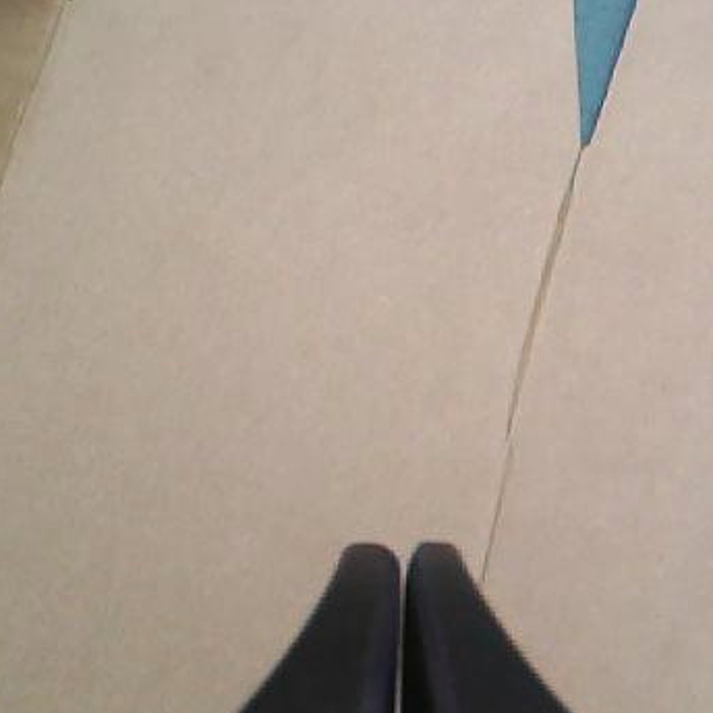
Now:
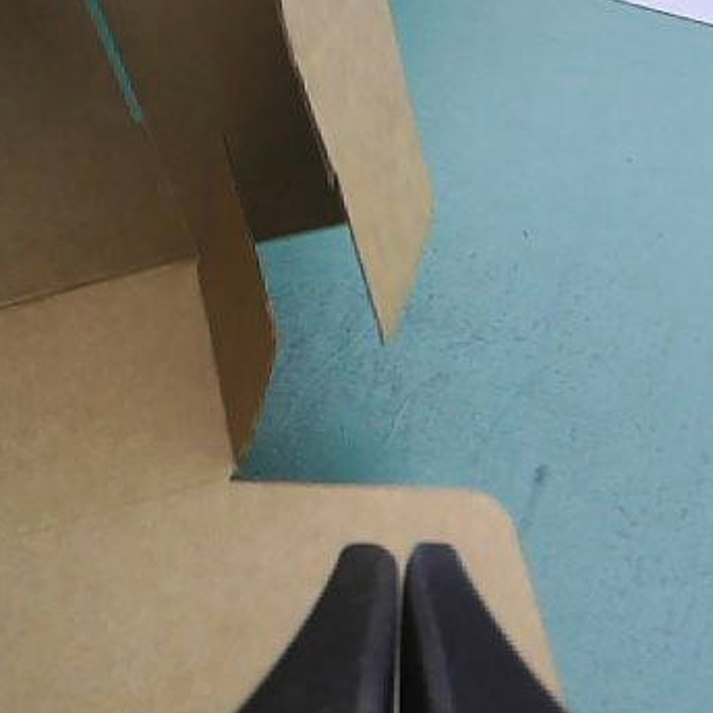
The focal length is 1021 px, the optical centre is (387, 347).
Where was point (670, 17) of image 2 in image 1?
out of view
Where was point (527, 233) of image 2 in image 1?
out of view
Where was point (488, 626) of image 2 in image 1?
on the gripper
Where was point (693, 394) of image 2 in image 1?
out of view
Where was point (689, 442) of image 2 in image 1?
out of view
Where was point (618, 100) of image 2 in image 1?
out of view
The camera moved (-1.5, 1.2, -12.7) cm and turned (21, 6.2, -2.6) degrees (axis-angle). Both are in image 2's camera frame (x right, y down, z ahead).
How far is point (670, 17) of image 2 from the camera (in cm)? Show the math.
Match in image 1: out of view, so can't triangulate
Estimated depth ≈ 67.2 cm
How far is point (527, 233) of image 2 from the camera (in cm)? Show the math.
Match in image 1: out of view, so can't triangulate
Estimated depth ≈ 56.0 cm
